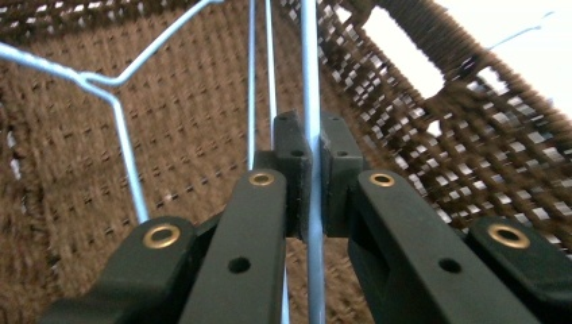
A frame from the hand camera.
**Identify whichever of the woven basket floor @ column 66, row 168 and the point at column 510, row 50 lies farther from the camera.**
The point at column 510, row 50.

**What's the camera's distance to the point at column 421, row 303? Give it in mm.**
50 millimeters.

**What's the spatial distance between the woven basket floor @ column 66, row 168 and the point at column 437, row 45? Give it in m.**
0.255 meters.

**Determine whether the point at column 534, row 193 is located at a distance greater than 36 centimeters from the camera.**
No.

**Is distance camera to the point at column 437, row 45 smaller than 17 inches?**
Yes.

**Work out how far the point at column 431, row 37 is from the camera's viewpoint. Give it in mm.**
184 millimeters.

